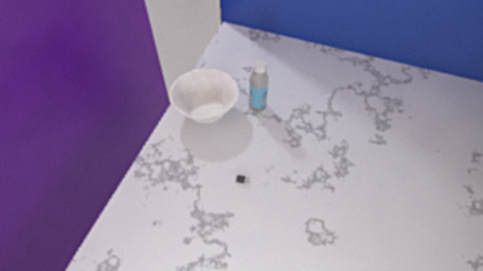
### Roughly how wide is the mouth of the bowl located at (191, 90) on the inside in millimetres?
152

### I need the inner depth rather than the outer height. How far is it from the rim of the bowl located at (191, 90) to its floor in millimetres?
63

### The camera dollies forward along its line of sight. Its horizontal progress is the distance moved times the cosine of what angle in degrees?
54

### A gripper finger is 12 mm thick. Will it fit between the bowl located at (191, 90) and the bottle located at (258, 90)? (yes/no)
yes

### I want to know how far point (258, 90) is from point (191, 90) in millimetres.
175

